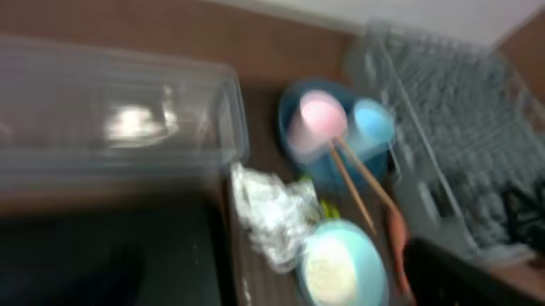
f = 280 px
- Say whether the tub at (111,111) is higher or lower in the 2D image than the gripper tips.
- Higher.
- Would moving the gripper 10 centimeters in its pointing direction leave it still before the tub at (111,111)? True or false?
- True.
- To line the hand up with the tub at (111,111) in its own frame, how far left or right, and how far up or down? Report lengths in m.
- Left by 0.223 meters, then down by 0.042 meters.
